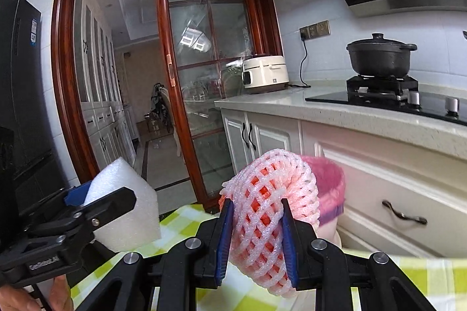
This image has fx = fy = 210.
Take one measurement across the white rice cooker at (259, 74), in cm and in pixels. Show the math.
Physical size ≈ 27.9 cm
Opposite edges: (242, 77), (287, 70)
Size in the image = √((287 − 242)² + (77 − 70)²) = 46 px
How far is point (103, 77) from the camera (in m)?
1.942
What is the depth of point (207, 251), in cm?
7.7
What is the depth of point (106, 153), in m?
1.571
